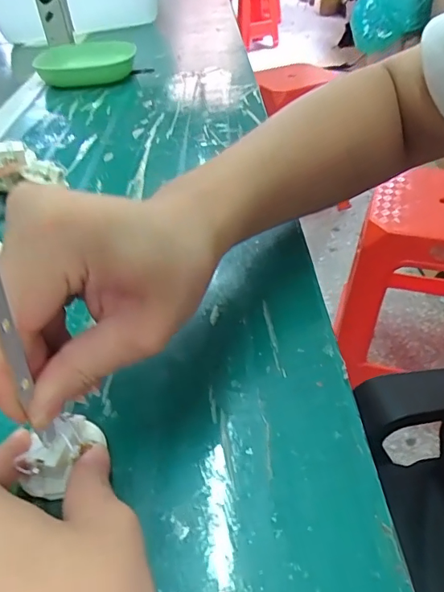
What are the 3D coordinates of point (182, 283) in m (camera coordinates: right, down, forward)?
(-0.016, -0.005, 0.197)

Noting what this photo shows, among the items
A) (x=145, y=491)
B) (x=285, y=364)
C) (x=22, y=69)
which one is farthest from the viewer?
(x=22, y=69)

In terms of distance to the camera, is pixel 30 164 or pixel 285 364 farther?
pixel 30 164

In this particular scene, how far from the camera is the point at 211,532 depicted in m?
0.19

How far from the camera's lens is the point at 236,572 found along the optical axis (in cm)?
17.5

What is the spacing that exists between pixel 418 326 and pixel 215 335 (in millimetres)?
1188

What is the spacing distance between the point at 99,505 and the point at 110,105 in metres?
0.54

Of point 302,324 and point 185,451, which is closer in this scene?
point 185,451

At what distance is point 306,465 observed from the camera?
20.7cm

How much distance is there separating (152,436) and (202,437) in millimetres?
24

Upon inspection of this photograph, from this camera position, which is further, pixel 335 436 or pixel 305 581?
pixel 335 436

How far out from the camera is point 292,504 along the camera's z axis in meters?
0.19

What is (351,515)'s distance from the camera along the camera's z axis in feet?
0.62

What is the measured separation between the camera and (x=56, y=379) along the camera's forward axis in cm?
18.4

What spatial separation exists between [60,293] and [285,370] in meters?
0.13

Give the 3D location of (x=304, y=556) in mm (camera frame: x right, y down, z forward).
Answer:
(32, 99, 179)

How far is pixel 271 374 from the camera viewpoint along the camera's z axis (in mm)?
248

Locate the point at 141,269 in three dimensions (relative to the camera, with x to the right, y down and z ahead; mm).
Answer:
(-31, -11, 183)

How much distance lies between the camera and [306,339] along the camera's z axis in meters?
0.27

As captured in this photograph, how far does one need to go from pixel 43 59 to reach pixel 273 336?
0.67m

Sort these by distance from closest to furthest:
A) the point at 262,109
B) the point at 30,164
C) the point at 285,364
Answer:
the point at 285,364
the point at 30,164
the point at 262,109

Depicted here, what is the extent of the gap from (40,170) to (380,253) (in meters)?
0.63

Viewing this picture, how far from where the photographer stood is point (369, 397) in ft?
1.42
